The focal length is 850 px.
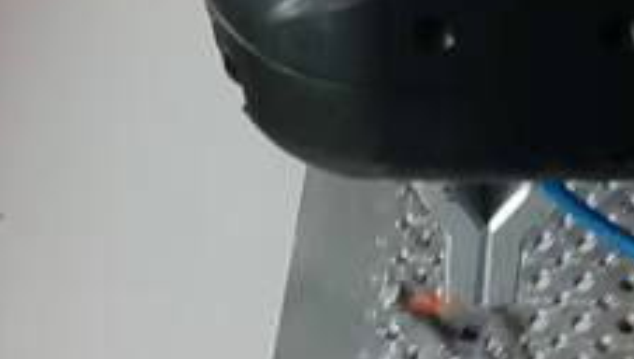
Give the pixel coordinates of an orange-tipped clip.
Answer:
[439,309]

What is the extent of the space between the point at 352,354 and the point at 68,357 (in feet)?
3.458

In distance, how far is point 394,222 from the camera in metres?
0.432

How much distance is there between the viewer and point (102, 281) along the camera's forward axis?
1.415 m

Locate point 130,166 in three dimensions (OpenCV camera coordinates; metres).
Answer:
(-0.312, -0.020, 1.494)

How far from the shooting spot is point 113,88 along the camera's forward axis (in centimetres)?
158.2

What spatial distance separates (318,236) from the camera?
451 millimetres

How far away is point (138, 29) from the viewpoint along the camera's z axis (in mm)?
1613

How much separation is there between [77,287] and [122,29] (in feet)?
1.610

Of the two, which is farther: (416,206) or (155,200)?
(155,200)

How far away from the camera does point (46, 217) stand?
59.91 inches

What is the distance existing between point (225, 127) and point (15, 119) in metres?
0.439

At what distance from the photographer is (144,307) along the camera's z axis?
53.51 inches

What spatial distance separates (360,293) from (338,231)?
0.038 m

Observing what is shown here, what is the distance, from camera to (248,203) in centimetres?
137.1

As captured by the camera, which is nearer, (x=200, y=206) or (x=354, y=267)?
(x=354, y=267)

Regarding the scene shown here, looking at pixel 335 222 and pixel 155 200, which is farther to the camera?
pixel 155 200

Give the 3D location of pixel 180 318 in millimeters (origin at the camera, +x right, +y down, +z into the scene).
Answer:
(-206, 213, 1322)
